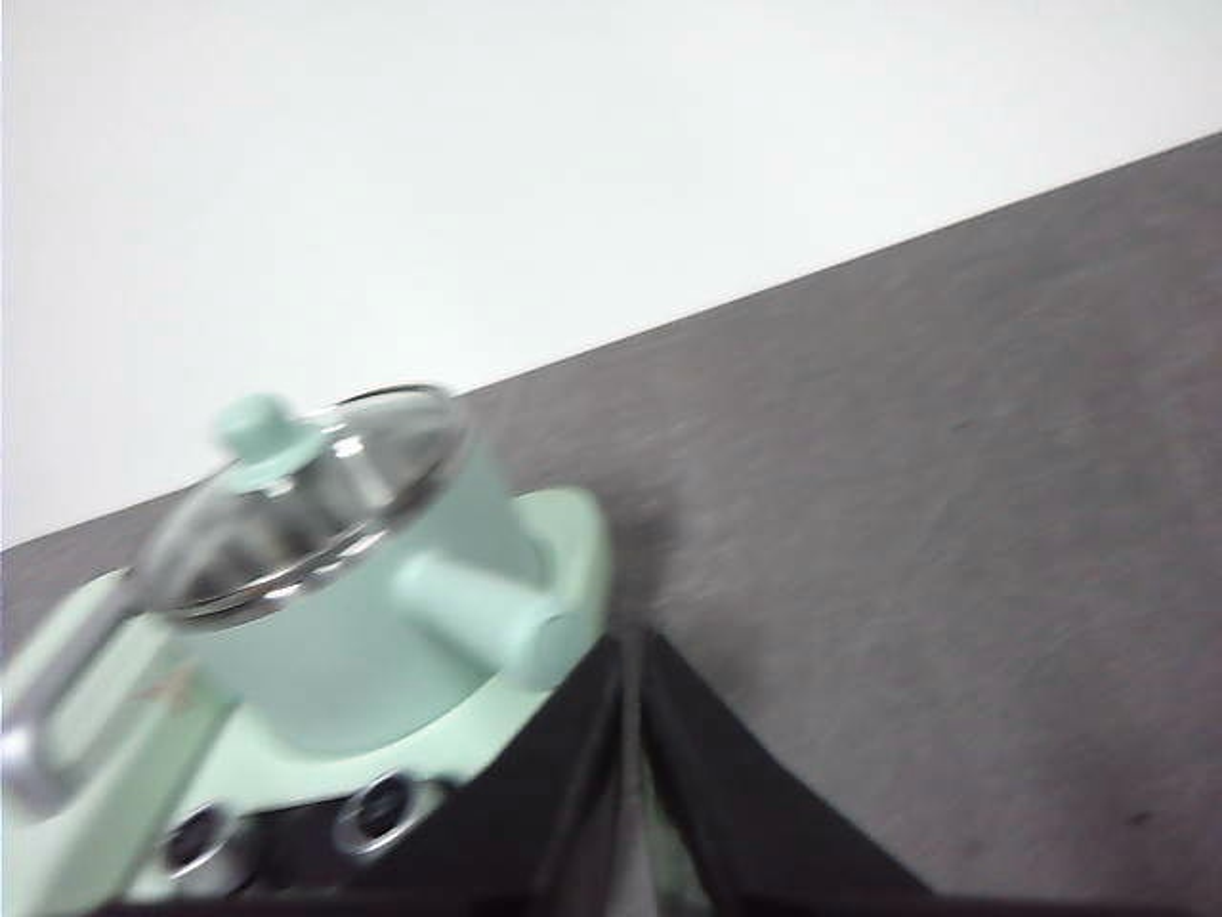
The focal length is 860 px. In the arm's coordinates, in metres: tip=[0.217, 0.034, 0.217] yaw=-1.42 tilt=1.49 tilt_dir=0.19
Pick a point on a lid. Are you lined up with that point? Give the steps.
Lid: pixel (316, 486)
Spot straight below the gripper: below the image
Gap right in the image ≈ -0.162 m
Gap up in the image ≈ 0.229 m
Image right, in the arm's axes = (cos(yaw), sin(yaw)) = (cos(-1.42), sin(-1.42)) = (0.150, -0.989)
Image up, in the arm's axes = (-sin(yaw), cos(yaw)) = (0.989, 0.150)
Move = gap right * image right + gap up * image up = -0.162 * (0.150, -0.989) + 0.229 * (0.989, 0.150) = (0.202, 0.195) m
Target = tip + move = (0.217, 0.034) + (0.202, 0.195) = (0.419, 0.229) m
Length of the move = sqrt(0.202^2 + 0.195^2) = 0.281 m
Lined up (within 0.02 m)? 0.281 >= 0.02, so no
